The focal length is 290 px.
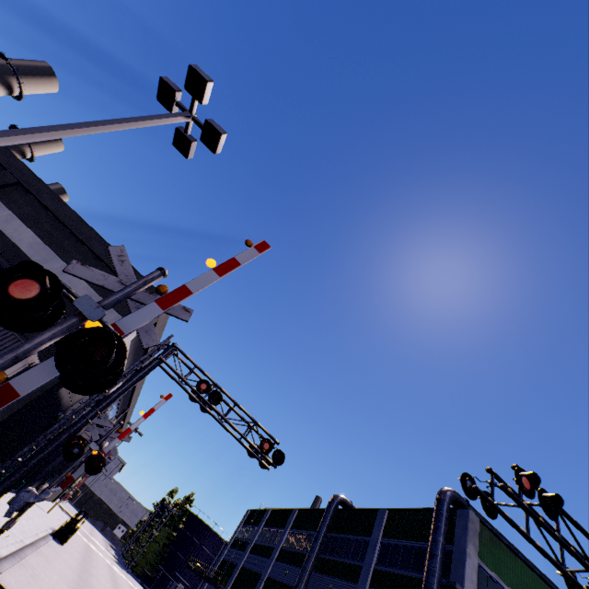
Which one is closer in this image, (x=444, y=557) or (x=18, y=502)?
(x=18, y=502)

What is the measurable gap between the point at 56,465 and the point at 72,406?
565 inches

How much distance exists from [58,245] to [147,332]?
52.9 feet

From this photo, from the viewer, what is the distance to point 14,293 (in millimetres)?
3678

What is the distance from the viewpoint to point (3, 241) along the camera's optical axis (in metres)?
15.0

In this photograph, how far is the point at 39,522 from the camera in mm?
21266

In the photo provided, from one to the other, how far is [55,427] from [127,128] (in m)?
11.0

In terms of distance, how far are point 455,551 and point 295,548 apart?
2016 centimetres

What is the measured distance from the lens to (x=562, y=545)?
7.63 m

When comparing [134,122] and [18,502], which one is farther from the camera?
[18,502]

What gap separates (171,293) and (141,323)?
0.73 meters

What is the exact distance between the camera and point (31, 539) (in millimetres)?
15438

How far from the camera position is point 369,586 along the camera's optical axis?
21656 mm

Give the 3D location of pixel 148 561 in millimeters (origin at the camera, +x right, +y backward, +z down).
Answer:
(-26174, -52844, 47972)

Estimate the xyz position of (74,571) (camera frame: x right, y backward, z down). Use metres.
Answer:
(-14.21, -18.98, 17.89)

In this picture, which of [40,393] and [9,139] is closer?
[9,139]

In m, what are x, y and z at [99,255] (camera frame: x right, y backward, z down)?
(-11.09, -16.78, -2.23)

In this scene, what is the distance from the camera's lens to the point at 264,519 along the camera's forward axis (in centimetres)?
4162

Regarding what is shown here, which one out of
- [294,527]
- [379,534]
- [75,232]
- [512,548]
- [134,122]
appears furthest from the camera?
[294,527]

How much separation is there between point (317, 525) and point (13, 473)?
30.9 metres

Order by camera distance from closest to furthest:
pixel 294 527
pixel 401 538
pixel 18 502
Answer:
1. pixel 18 502
2. pixel 401 538
3. pixel 294 527

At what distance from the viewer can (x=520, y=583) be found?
1898 cm

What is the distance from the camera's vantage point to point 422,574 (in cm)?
1931
